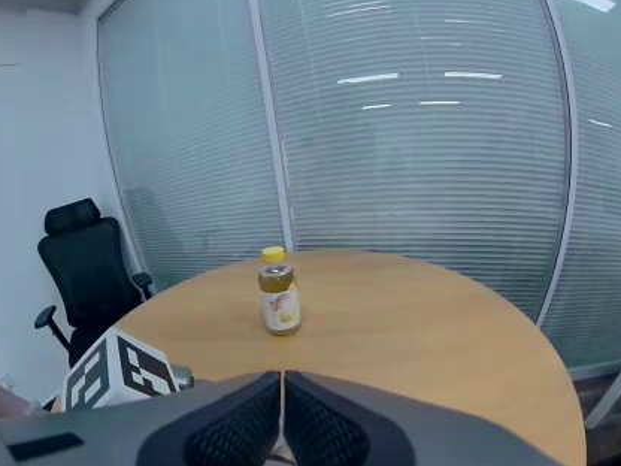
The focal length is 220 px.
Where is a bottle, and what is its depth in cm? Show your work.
Location: (275, 278)
Edges: (272, 246), (284, 334)
Apparent span = √((284 − 272)² + (334 − 246)²) = 89 px
Real span ≈ 17.0 cm
Depth = focal length × real span ÷ apparent span = 220 × 17.0 ÷ 89 = 42.0 cm
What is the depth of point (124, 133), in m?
1.022
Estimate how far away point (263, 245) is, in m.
0.975
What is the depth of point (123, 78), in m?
0.889
